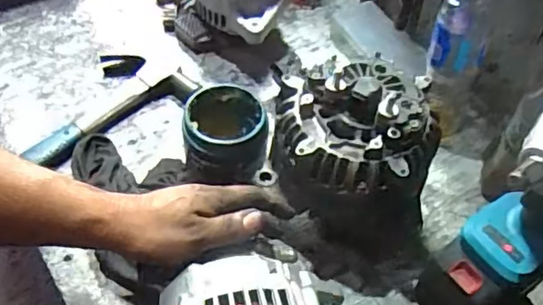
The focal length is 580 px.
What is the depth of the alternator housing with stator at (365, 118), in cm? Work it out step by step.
Endpoints: (272, 134), (441, 134)
Physical size ~ 16.0 cm
Size in pixels = 441 - 272 = 169 px
Depth = focal length * physical size / size in pixels = 580 * 16.0 / 169 = 54.9 cm
